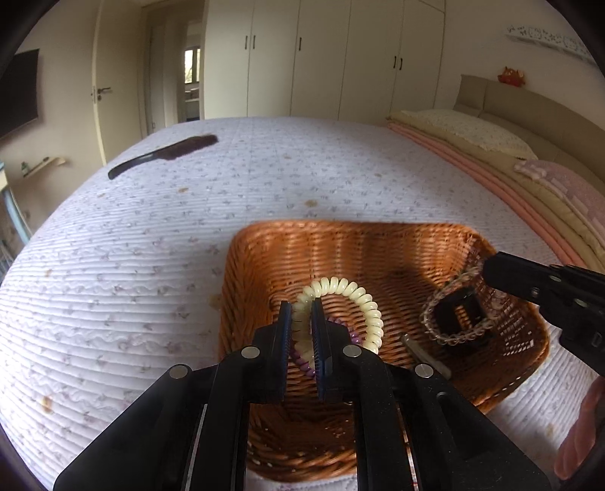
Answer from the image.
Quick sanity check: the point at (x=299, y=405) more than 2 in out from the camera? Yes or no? Yes
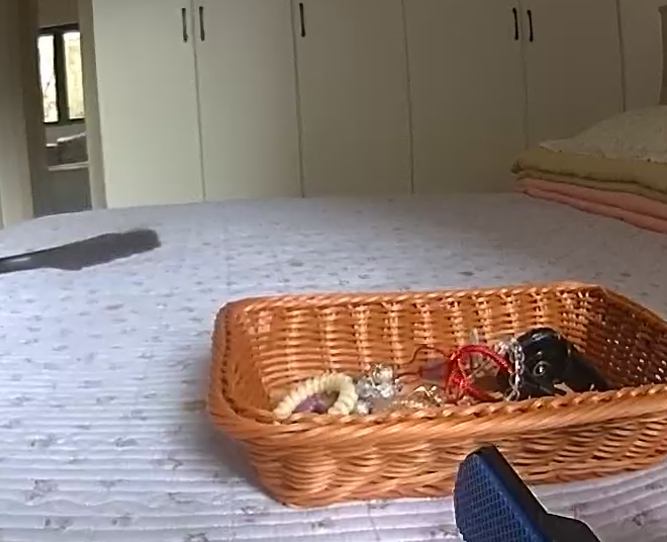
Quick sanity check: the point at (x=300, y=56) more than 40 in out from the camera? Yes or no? Yes
